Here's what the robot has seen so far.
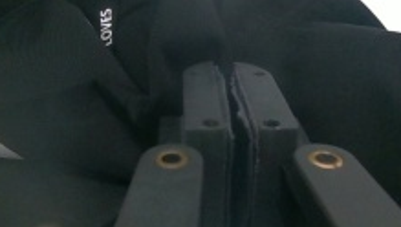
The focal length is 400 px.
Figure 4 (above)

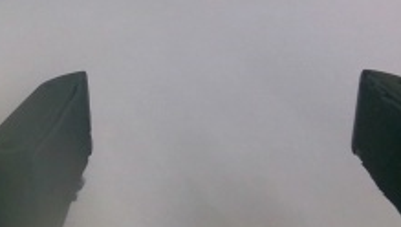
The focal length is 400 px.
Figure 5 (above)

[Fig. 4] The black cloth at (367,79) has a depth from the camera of 0.140 metres.
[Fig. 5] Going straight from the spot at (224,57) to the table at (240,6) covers 0.045 metres.
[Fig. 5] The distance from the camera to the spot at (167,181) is 0.177 metres.
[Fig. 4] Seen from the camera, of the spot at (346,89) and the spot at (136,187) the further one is the spot at (346,89).
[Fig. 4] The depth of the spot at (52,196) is 0.139 metres.
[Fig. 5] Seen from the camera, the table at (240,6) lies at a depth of 0.244 metres.
